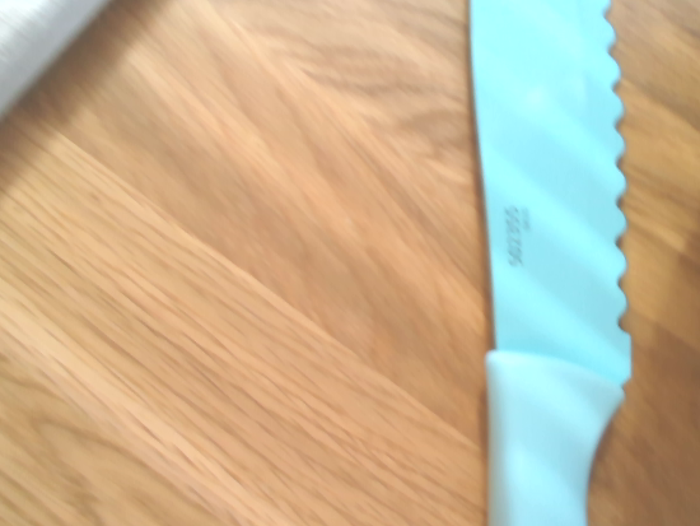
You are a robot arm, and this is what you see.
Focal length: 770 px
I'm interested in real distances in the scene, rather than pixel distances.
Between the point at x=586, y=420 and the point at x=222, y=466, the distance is 85 mm.
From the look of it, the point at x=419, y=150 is 193 mm from the camera.
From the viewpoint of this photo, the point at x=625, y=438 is 186 mm away.
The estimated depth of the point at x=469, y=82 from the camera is 195 mm.
